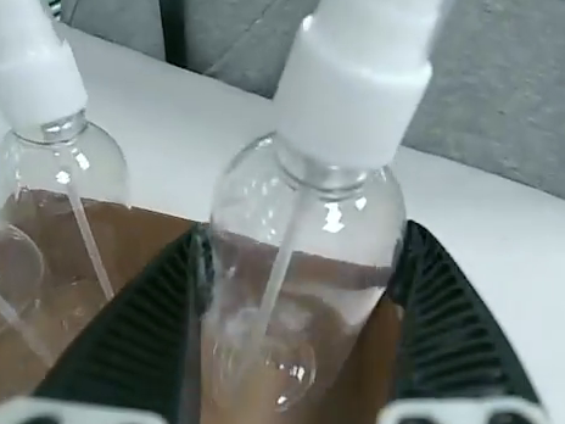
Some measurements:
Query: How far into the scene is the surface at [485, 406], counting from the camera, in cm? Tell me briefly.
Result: It's roughly 7.8 centimeters from the lens.
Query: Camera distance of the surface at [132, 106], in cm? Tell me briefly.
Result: Looks like 42.1 centimeters.
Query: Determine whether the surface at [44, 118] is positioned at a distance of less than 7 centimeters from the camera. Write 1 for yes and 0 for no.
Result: 0
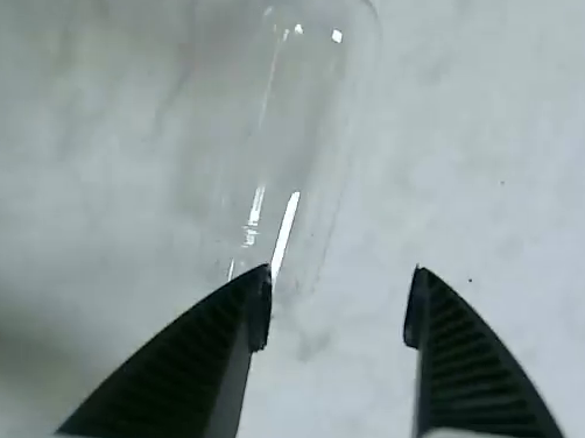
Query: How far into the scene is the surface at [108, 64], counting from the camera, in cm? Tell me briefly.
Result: It's roughly 20.1 centimeters from the lens.
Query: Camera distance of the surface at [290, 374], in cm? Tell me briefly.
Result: Looks like 24.0 centimeters.
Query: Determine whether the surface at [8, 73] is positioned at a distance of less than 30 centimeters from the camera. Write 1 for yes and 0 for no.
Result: 1
